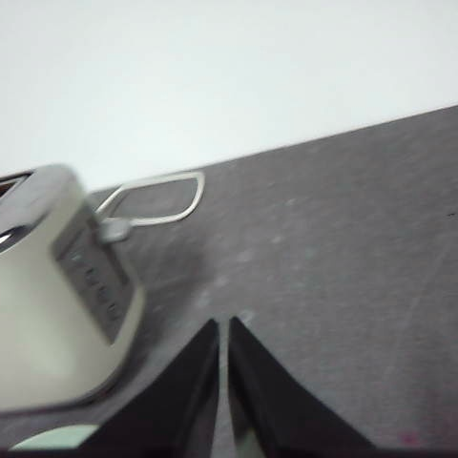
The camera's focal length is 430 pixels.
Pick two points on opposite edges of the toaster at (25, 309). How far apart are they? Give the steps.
Physical size ≈ 20.4 cm
Endpoints: (20, 174), (29, 408)
Size in the image = √((29 − 20)² + (408 − 174)²) = 234 px
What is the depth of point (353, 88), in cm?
67.2
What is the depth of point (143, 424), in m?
0.072
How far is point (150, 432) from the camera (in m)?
0.069
